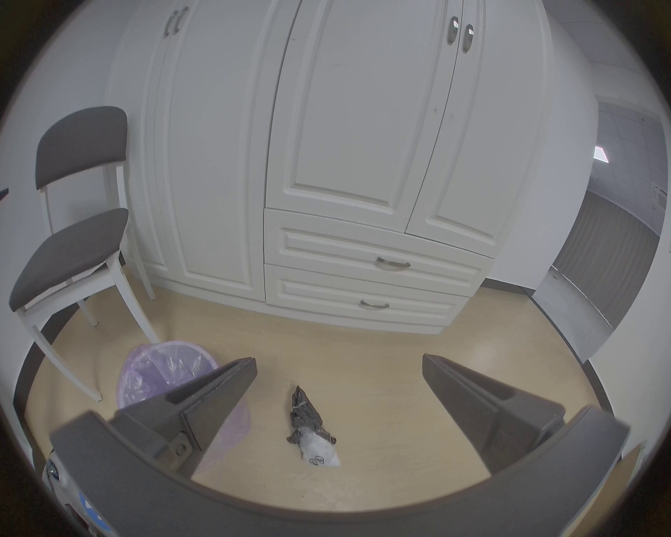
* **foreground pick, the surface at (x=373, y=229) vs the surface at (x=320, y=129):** The surface at (x=320, y=129)
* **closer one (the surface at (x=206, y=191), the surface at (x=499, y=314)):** The surface at (x=206, y=191)
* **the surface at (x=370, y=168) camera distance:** 40.5 centimetres
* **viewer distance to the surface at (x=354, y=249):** 52.5 centimetres
